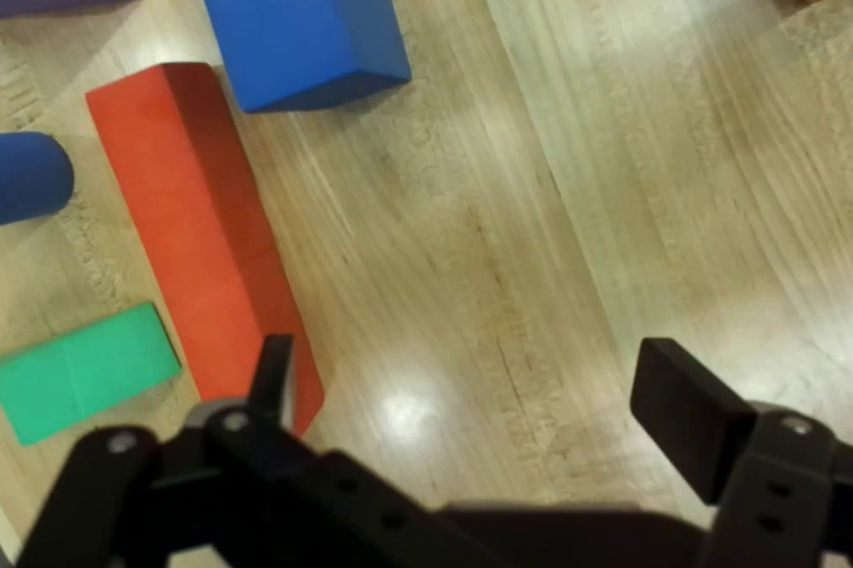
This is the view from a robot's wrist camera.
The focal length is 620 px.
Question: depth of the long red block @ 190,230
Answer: 23.7 centimetres

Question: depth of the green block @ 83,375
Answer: 27.1 centimetres

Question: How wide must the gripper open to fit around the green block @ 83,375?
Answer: 3.8 centimetres

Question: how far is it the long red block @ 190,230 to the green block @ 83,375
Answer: 8.9 centimetres

